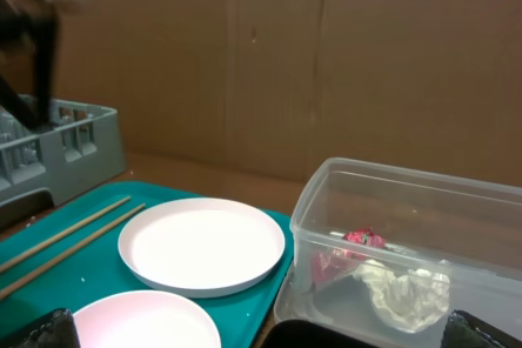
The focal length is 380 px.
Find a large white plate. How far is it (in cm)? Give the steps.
Pixel: (202, 243)
Endpoints: (119, 247), (283, 247)
Apparent size = 283 − 119 = 164 px
Real size ≈ 17.9 cm
Depth = focal length × real size ÷ apparent size = 380 × 17.9 ÷ 164 = 41.5 cm
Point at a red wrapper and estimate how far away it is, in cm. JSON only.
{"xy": [333, 263], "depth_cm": 30.3}
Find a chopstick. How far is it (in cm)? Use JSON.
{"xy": [27, 279], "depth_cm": 37.7}
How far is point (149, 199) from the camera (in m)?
0.55
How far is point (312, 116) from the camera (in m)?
0.60
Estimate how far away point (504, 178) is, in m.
0.54
